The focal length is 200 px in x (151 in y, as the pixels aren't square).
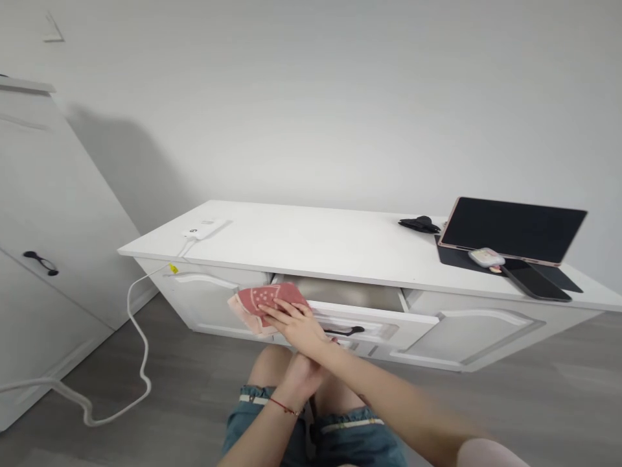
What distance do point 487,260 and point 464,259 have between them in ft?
0.152

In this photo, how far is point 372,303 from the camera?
0.625 m

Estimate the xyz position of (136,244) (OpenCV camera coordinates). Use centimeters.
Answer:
(-49.8, 4.0, 54.3)

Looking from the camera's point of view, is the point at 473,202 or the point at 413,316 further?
the point at 473,202

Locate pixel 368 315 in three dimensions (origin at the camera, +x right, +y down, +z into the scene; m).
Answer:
(0.120, 0.229, 0.430)

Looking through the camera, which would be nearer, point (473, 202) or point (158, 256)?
point (158, 256)

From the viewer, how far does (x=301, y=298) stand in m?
0.420

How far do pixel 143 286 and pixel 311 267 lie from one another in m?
1.075

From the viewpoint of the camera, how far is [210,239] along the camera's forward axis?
56.9 cm

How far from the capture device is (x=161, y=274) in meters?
0.613

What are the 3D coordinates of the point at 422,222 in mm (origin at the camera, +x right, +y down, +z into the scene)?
(367, -48, 692)

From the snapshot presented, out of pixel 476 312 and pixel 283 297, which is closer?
pixel 283 297

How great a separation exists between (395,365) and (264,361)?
0.717 m

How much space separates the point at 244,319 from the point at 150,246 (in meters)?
0.373

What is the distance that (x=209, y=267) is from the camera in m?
0.555

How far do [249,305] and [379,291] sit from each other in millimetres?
375

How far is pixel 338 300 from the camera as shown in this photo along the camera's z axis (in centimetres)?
66.1

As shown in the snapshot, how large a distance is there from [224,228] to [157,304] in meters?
0.910

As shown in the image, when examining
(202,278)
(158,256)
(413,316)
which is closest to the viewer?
(413,316)

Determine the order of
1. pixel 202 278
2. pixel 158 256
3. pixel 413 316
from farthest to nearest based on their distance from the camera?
pixel 202 278
pixel 158 256
pixel 413 316

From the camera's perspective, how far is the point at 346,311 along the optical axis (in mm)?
430

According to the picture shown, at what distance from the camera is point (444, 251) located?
1.962ft

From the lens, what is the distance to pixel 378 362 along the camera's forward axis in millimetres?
880
